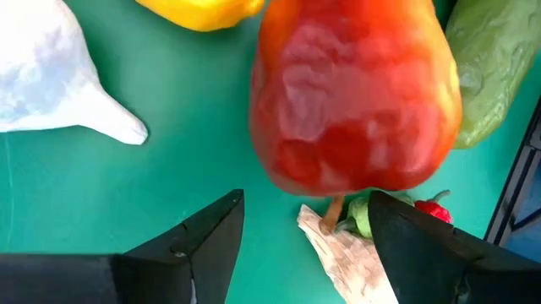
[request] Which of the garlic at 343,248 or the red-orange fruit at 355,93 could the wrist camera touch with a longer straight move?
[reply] the garlic
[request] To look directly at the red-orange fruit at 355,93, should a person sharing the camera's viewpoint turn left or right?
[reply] right
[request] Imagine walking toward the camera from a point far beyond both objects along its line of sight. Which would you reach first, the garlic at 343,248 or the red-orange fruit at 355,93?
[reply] the garlic
